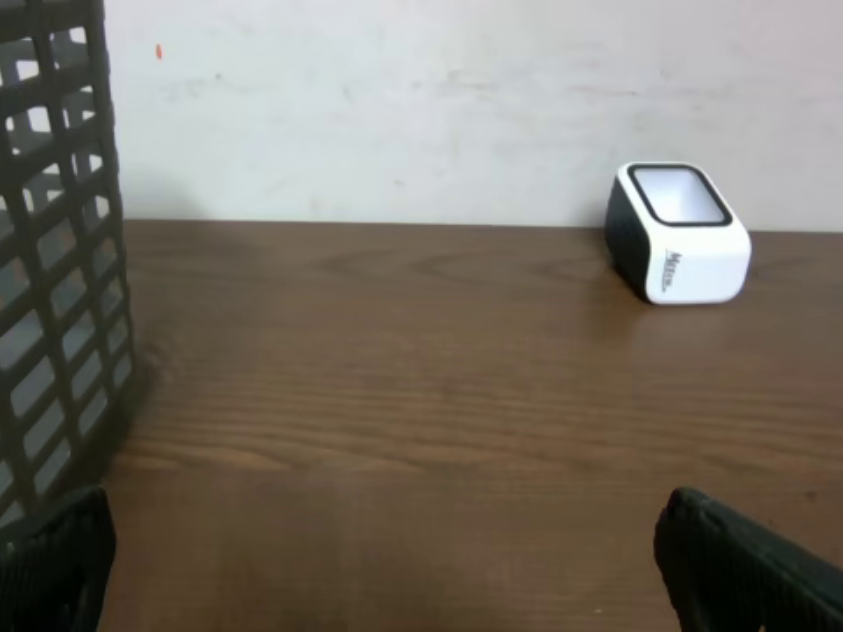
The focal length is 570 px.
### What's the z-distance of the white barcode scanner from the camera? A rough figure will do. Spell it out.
Forty-five centimetres

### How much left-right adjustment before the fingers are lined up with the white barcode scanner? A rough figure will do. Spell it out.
Right: twenty-three centimetres

